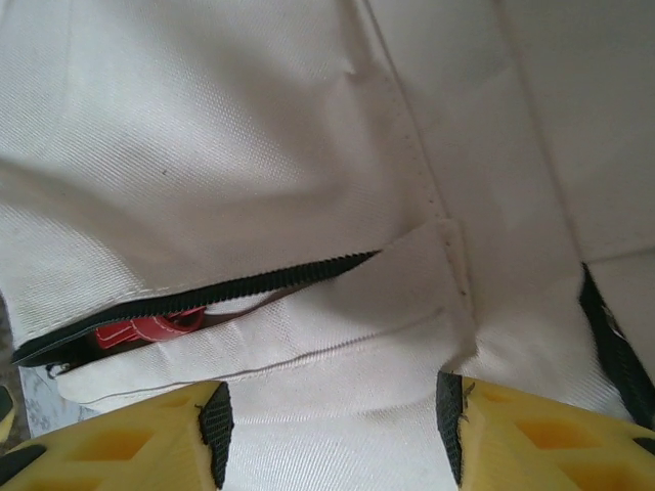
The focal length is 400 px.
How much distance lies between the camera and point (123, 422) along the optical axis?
7.0 centimetres

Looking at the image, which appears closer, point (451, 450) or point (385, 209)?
point (451, 450)

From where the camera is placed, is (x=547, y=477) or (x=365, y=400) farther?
(x=365, y=400)

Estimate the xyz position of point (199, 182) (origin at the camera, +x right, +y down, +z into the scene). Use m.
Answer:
(-0.045, -0.021, 0.136)

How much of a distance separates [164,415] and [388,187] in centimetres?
7.7

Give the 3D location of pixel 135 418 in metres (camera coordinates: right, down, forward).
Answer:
(-0.035, 0.031, 0.071)

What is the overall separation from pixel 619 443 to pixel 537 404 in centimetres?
1.4

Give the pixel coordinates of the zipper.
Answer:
(255,277)

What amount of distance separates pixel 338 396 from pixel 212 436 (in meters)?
0.049

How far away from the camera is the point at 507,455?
0.200 ft

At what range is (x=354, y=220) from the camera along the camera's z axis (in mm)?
115

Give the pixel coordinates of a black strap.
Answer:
(614, 348)

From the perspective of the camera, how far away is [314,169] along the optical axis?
0.391 feet

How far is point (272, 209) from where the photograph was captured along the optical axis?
0.126 m

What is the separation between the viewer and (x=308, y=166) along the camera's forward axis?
120mm

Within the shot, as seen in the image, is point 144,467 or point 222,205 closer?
point 144,467

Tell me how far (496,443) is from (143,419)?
0.061 metres

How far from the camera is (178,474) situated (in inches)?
2.52

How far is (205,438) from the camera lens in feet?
0.251
